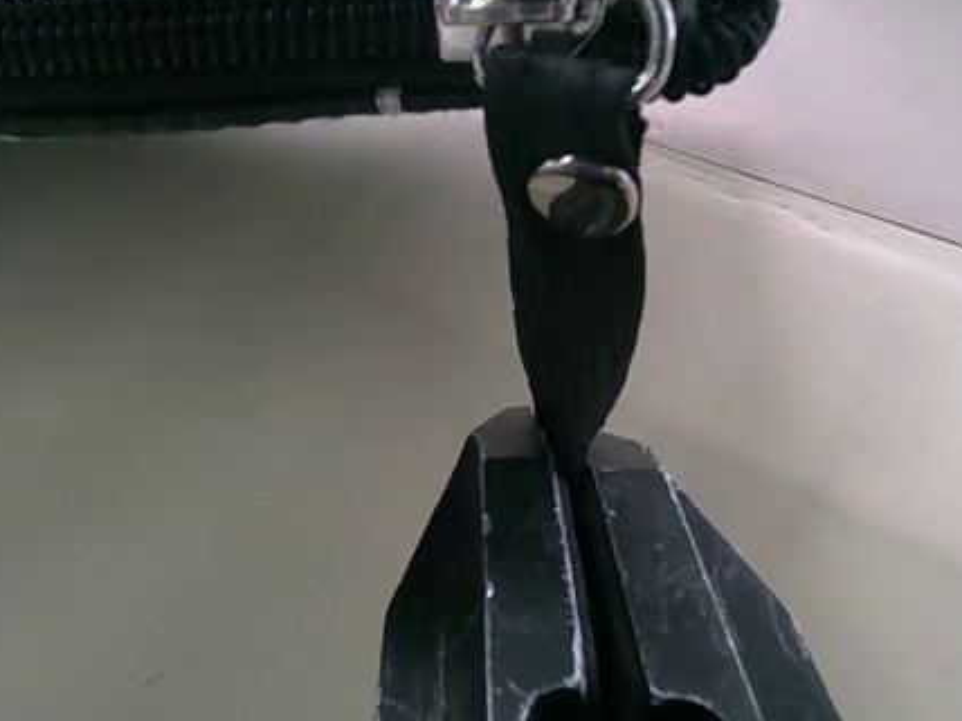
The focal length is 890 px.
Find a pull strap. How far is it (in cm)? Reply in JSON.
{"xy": [565, 122], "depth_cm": 7.6}
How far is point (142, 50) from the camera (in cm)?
9.7
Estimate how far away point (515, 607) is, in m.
0.063
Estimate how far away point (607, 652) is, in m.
0.064
